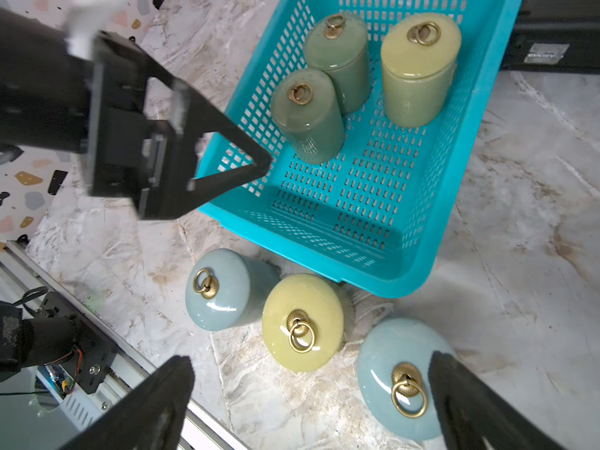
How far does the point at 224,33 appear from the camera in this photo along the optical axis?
517 mm

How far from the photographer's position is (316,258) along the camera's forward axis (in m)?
0.23

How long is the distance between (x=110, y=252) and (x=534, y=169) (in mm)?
642

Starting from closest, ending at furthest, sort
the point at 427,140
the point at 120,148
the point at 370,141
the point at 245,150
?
the point at 120,148, the point at 245,150, the point at 427,140, the point at 370,141

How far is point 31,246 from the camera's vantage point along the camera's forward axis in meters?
0.55

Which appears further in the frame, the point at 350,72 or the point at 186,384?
the point at 350,72

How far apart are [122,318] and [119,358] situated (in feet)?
0.18

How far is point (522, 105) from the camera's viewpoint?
294 millimetres

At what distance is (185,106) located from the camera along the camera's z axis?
12.7 cm

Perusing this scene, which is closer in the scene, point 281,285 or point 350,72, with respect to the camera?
point 281,285

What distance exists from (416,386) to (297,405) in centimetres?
17.1

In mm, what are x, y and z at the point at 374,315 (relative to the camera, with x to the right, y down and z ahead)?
(88, 100, 293)

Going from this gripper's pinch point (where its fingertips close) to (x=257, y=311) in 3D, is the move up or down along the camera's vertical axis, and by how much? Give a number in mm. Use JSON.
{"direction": "down", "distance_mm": 41}

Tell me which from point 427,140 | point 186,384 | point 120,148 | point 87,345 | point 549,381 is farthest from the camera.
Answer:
point 87,345

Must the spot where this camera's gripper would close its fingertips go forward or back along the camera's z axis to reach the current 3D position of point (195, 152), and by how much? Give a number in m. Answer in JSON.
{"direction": "forward", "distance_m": 0.045}

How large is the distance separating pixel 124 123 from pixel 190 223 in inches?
12.18

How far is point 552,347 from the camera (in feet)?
0.76

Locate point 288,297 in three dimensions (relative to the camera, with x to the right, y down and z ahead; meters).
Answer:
(-0.011, 0.063, 0.239)

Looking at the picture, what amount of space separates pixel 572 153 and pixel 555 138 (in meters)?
0.02

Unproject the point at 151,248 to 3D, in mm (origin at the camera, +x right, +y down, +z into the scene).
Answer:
(-248, 37, 436)

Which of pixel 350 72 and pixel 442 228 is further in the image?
pixel 350 72

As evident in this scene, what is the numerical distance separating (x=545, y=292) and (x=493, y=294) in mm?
46

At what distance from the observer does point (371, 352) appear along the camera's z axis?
20.3 cm

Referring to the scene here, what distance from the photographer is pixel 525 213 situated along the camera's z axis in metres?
0.27

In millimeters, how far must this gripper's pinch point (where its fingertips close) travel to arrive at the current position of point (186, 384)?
48

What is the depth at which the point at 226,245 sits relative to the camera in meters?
0.39

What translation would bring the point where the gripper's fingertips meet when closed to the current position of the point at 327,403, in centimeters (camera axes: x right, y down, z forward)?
(2.7, 14.0, 19.3)
